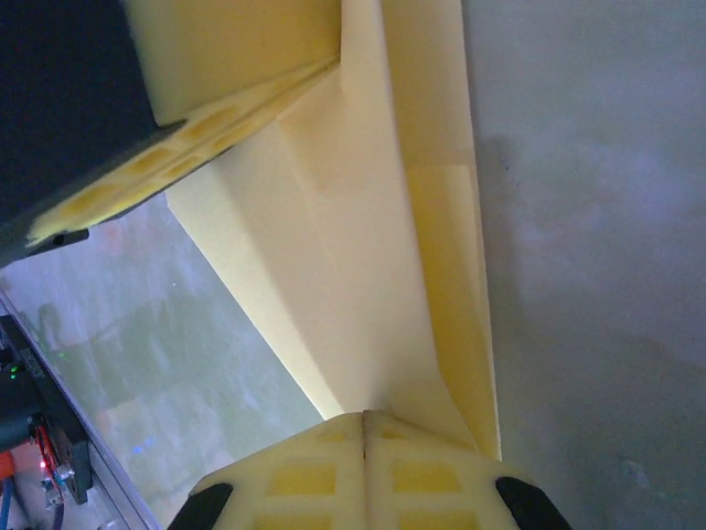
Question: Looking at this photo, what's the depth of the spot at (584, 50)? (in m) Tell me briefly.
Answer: The spot at (584, 50) lies at roughly 0.054m from the camera.

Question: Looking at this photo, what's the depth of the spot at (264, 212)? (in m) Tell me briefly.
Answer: The spot at (264, 212) lies at roughly 0.103m from the camera.

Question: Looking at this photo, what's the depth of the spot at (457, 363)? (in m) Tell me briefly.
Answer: The spot at (457, 363) lies at roughly 0.075m from the camera.

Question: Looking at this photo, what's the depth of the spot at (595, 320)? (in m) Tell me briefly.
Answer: The spot at (595, 320) lies at roughly 0.060m from the camera.

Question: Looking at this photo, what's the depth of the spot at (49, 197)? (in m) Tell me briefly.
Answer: The spot at (49, 197) lies at roughly 0.053m from the camera.

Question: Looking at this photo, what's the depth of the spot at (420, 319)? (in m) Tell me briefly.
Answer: The spot at (420, 319) lies at roughly 0.078m from the camera.

